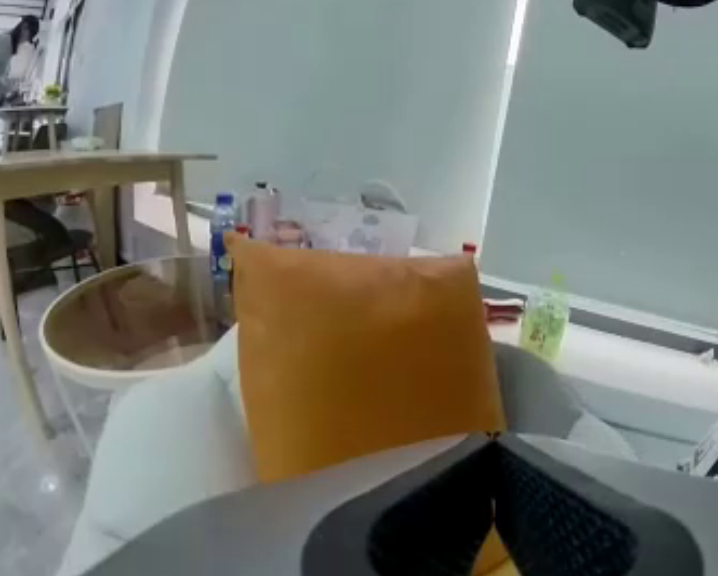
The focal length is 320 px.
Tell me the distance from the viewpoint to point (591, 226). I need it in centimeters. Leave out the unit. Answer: 66.3
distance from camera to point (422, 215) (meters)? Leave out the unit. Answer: 0.976
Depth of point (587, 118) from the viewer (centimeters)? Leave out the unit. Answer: 59.3
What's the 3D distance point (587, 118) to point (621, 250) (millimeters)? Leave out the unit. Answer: 357
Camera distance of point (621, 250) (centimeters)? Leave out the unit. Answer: 63.4
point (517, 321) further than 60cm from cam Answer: Yes
